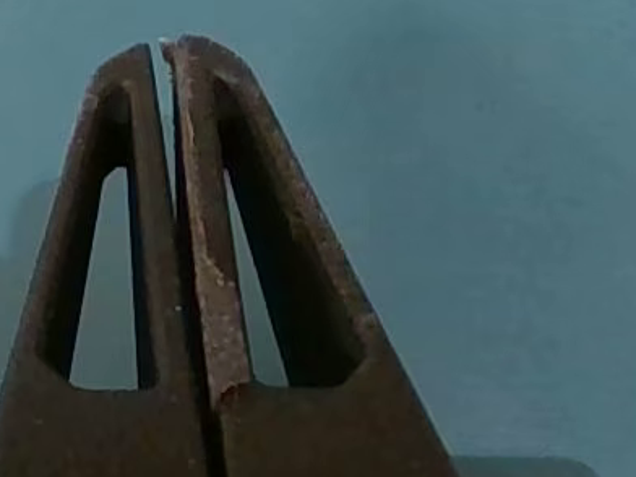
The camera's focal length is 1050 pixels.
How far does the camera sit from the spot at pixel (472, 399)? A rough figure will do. The depth of the spot at pixel (472, 399) is 7 in.
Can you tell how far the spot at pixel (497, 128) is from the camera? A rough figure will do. The distance from the camera to the spot at pixel (497, 128) is 8 in.
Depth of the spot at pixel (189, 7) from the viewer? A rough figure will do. The spot at pixel (189, 7) has a depth from the camera of 8 in.
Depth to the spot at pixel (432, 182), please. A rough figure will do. The spot at pixel (432, 182) is at a depth of 8 in.
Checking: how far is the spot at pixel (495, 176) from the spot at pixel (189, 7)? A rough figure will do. The distance from the spot at pixel (495, 176) to the spot at pixel (189, 7) is 3 in.
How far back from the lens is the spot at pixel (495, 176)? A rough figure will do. The distance from the camera to the spot at pixel (495, 176) is 8 in.
